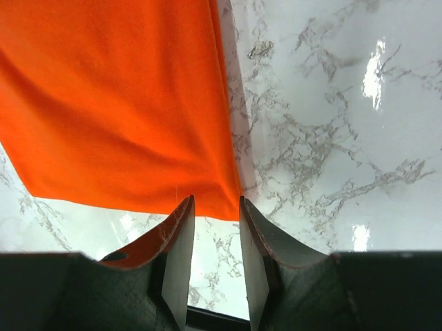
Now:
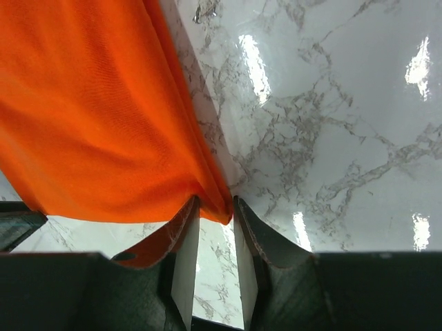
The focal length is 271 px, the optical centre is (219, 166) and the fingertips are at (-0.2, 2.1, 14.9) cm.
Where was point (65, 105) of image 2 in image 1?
[117, 105]
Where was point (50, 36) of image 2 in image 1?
[122, 47]
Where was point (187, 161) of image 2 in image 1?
[216, 164]
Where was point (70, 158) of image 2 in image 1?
[103, 150]
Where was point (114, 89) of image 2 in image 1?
[170, 99]
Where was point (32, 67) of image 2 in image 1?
[94, 69]
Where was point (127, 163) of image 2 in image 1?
[159, 160]
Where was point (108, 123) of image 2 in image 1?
[155, 126]
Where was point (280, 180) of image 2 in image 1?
[289, 187]
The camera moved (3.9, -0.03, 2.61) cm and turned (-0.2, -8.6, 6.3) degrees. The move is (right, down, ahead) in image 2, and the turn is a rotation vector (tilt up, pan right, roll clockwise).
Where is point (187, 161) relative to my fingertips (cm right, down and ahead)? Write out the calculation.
Same point in image 1: (216, 164)
Lens distortion: small
Without the rotation = (216, 164) rotated by (0.2, 8.6, -6.3) degrees = (257, 161)
Disparity in x = 257 - 187 = 70 px
Pixels from centre = 257 - 219 = 38 px
Depth = (focal length × move right - pixels from centre × move ahead) / disparity = (271 × 3.9 - 38 × 2.61) / 70 = (1056.9 - 99.18) / 70 = 957.72 / 70 = 13.7 cm
Right of the camera = (x - centre x) × depth / focal length = (187 - 219) × 13.7 / 271 = -1.6 cm
Down from the camera = (y - centre y) × depth / focal length = (161 - 166) × 13.7 / 271 = -0.3 cm
Offset = (right, down, depth) - fingertips = (-1.6, -0.3, 13.7) - (-0.2, 2.1, 14.9) = (-1.4, -2.4, -1.2) cm
Between the fingers? no
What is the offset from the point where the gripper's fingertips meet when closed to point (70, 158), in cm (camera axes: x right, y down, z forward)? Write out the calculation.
Same point in image 1: (103, 150)
Lens distortion: small
Without the rotation = (103, 150) rotated by (0.2, 8.6, -6.3) degrees = (147, 160)
Disparity in x = 147 - 70 = 77 px
Pixels from centre = 147 - 219 = -72 px
Depth = (focal length × move right - pixels from centre × move ahead) / disparity = (271 × 3.9 - (-72) × 2.61) / 77 = (1056.9 - (-187.92)) / 77 = 1244.82 / 77 = 16.2 cm
Right of the camera = (x - centre x) × depth / focal length = (70 - 219) × 16.2 / 271 = -8.9 cm
Down from the camera = (y - centre y) × depth / focal length = (158 - 166) × 16.2 / 271 = -0.5 cm
Offset = (right, down, depth) - fingertips = (-8.9, -0.5, 16.2) - (-0.2, 2.1, 14.9) = (-8.7, -2.6, 1.3) cm
Between the fingers? no
